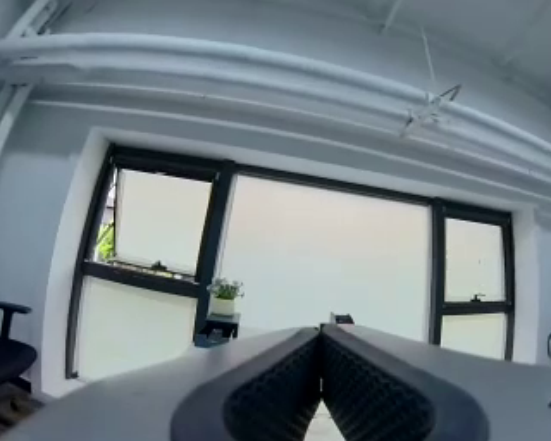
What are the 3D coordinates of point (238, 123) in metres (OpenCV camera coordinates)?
(-0.246, -0.617, 1.602)

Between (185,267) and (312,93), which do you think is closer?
(312,93)

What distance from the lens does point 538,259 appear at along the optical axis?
5.115ft

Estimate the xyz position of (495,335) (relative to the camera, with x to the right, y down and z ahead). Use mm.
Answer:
(1917, 1083, 1752)

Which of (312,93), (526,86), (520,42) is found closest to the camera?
(312,93)

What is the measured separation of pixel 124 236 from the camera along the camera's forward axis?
1.855 m

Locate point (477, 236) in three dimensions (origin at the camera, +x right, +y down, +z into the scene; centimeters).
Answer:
(177.7, 17.3, 189.3)

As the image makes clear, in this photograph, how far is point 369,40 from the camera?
1710 mm

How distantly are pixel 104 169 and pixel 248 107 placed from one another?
1.142 meters

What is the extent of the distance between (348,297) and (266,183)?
101.2 cm

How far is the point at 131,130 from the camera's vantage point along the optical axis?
5.074 feet

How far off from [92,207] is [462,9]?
331.8 centimetres

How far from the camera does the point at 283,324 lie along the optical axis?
1.705 m

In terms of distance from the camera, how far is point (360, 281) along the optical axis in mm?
1790

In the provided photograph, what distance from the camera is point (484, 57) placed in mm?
1796

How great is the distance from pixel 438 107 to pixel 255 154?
1113 mm

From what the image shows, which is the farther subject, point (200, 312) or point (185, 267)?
point (185, 267)

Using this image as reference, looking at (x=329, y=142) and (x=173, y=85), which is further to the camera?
(x=329, y=142)

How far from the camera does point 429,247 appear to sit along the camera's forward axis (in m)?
1.861

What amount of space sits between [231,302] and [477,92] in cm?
254.4

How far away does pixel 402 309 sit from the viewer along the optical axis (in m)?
1.766

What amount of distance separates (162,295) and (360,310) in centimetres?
135.9

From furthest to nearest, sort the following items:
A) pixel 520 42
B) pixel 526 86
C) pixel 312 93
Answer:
pixel 526 86 → pixel 520 42 → pixel 312 93
